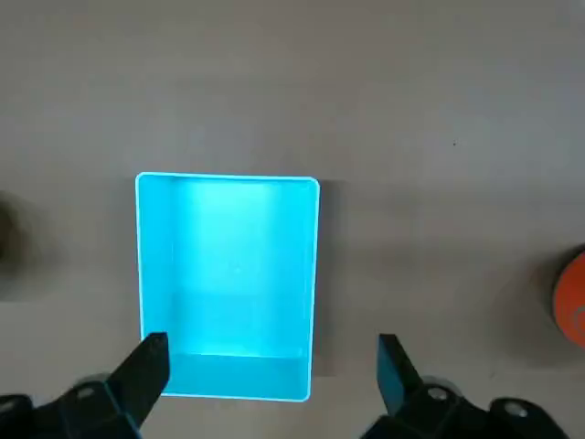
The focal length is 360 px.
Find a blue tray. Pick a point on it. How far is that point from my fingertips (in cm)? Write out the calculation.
Where the fingertips would meet: at (275, 339), depth ≈ 15.6 cm
Blue tray: at (228, 241), depth ≈ 57.6 cm
Ahead = object depth − fingertip depth = 57.6 − 15.6 = 42.0 cm
Right of the fingertips ≈ -9.7 cm
Down from the fingertips ≈ -2.3 cm
Straight-line distance = √(ahead² + right² + down²) = √(42.0² + (-9.7)² + (-2.3)²) = 43.2 cm
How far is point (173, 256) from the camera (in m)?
0.579
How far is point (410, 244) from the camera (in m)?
0.573
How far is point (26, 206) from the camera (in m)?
0.575
